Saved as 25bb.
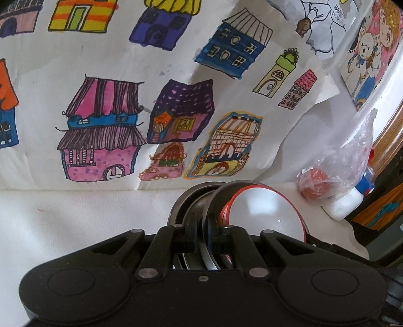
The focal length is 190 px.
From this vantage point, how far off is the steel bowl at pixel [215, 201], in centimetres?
Its depth is about 15.8cm.
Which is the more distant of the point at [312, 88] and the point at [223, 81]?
The point at [312, 88] sits farther back.
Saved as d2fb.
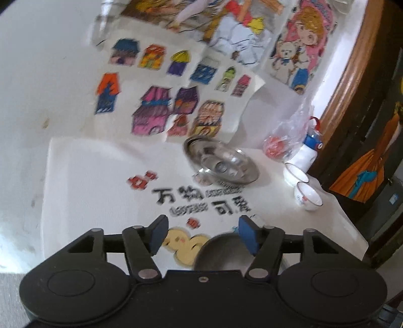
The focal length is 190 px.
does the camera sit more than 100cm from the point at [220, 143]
No.
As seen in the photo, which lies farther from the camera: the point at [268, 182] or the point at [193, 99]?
I'd go with the point at [268, 182].
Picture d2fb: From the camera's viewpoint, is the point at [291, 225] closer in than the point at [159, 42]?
No.
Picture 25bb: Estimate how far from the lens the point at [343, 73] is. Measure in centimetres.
Roughly 19.4cm from the viewpoint.
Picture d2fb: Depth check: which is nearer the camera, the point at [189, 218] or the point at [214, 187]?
That's the point at [189, 218].
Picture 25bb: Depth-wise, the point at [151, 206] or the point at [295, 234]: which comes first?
Pretty sure it's the point at [295, 234].
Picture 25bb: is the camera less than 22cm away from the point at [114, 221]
Yes.
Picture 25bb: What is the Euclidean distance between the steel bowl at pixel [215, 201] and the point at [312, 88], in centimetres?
About 19.2cm apart.
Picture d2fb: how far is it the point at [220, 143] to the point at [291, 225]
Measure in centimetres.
Best guess: 25.0cm.
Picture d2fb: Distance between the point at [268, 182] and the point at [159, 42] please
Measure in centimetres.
About 39.3cm apart.
